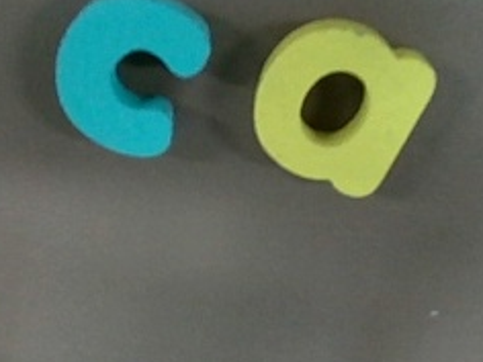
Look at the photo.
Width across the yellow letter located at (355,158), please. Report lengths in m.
About 0.025 m.

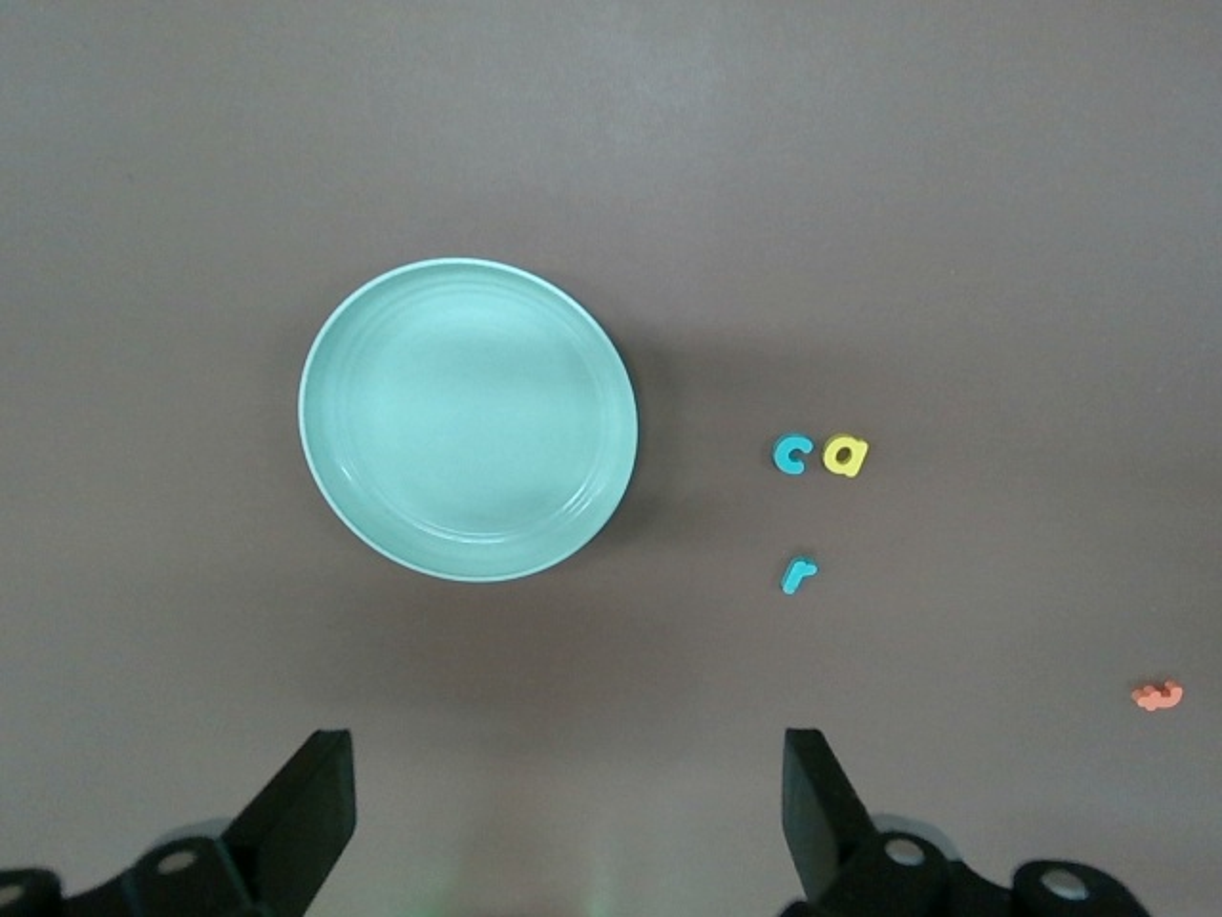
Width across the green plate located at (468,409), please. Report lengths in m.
About 0.196 m.

